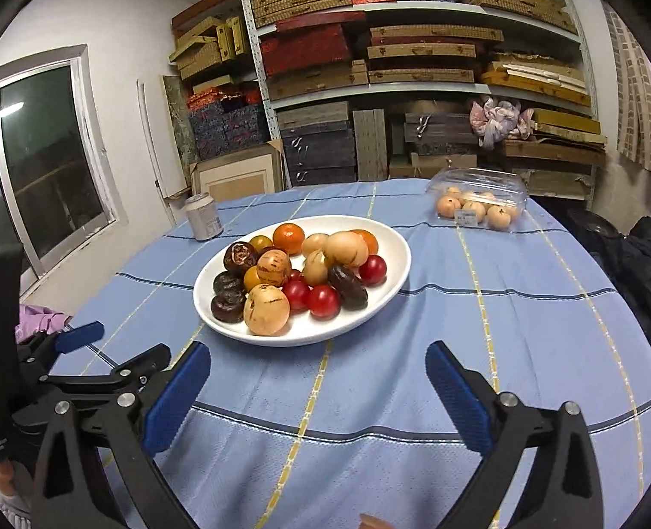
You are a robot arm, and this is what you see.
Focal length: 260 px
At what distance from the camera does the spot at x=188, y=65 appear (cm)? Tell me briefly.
From the lens, the spot at x=188, y=65 is about 116.1 centimetres away.

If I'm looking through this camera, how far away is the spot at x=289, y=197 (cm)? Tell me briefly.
The camera is separated from the spot at x=289, y=197 by 63.2 centimetres.

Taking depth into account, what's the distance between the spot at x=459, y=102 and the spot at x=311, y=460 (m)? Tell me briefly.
Taking depth into account, the spot at x=459, y=102 and the spot at x=311, y=460 are 1.521 metres apart.

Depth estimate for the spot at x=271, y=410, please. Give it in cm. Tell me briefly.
The spot at x=271, y=410 is at a depth of 18.4 centimetres.

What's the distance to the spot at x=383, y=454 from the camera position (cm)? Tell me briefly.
In camera coordinates, the spot at x=383, y=454 has a depth of 14.1 centimetres.

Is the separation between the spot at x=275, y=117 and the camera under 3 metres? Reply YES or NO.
YES

